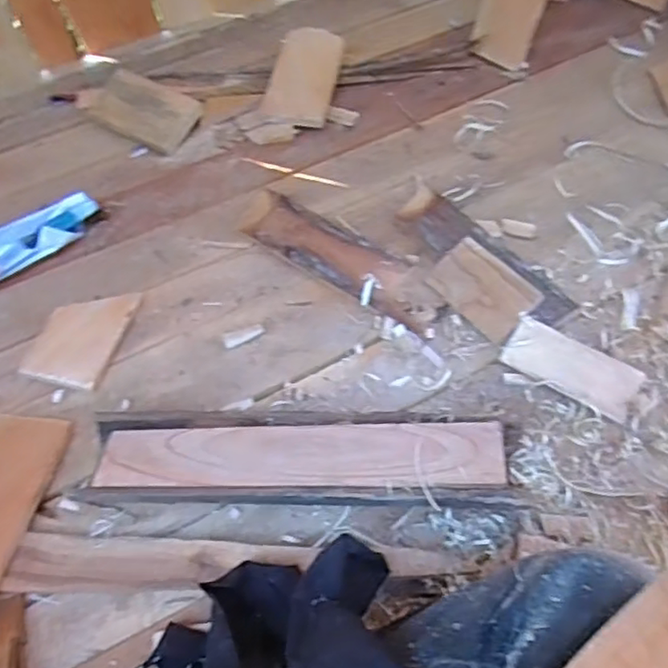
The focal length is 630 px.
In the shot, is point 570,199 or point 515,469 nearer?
point 515,469

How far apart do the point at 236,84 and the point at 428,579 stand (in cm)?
81.9

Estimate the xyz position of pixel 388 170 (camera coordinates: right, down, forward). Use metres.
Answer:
(0.079, -0.237, 0.915)

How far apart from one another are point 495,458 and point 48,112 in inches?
34.44

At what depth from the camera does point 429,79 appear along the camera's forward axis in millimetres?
1014

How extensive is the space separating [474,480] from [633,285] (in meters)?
0.356

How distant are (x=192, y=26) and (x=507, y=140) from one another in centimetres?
59.8

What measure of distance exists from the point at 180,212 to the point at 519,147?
500 millimetres

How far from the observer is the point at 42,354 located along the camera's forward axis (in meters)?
0.730

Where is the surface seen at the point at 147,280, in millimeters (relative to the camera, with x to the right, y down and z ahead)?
(-243, -70, 823)

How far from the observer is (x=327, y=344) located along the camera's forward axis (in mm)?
742

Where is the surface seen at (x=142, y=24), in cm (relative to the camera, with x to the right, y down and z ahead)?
(-32.7, -52.9, 107.9)

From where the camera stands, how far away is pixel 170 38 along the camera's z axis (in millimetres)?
1110

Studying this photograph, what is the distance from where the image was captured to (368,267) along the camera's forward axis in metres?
0.769

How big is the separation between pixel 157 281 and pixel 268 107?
338mm

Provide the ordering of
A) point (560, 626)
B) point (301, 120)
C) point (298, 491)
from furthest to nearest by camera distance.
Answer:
point (301, 120) > point (298, 491) > point (560, 626)

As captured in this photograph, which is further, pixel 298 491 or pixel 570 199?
pixel 570 199

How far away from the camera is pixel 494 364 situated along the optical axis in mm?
704

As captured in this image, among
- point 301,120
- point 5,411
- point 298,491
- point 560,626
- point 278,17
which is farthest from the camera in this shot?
point 278,17

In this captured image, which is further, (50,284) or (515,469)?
(50,284)

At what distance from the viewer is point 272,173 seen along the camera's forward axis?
3.007 ft

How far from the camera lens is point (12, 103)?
1029 mm

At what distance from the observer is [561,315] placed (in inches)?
28.39
